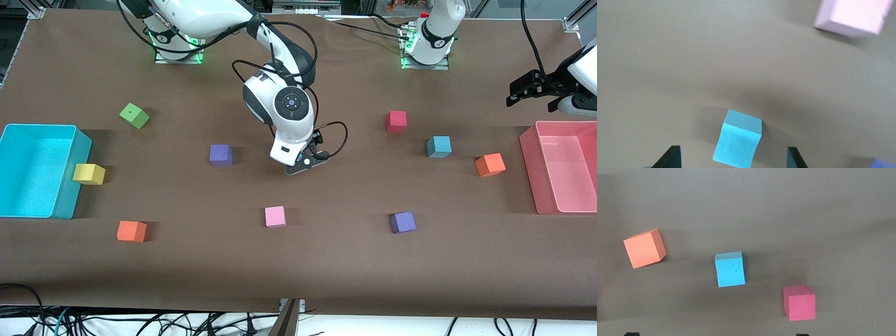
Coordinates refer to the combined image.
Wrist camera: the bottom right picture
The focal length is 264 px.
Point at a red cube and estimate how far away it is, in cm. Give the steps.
Pixel: (799, 301)
Edge pixels: (798, 286), (800, 320)
Span in the image = sqrt((800 - 798)^2 + (320 - 286)^2) = 34 px
Real span ≈ 7.6 cm
Depth = focal length * real span / span in the image = 264 * 7.6 / 34 = 59.0 cm
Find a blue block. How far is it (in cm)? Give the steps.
Pixel: (729, 268)
Edge pixels: (728, 252), (731, 285)
Span in the image = sqrt((731 - 728)^2 + (285 - 252)^2) = 33 px
Real span ≈ 7.3 cm
Depth = focal length * real span / span in the image = 264 * 7.3 / 33 = 58.4 cm
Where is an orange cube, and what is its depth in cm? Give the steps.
Pixel: (643, 247)
Edge pixels: (628, 254), (662, 243)
Span in the image = sqrt((662 - 628)^2 + (254 - 243)^2) = 36 px
Real span ≈ 7.5 cm
Depth = focal length * real span / span in the image = 264 * 7.5 / 36 = 55.0 cm
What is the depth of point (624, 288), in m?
0.615
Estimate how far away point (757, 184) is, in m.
0.583
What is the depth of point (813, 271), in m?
0.626
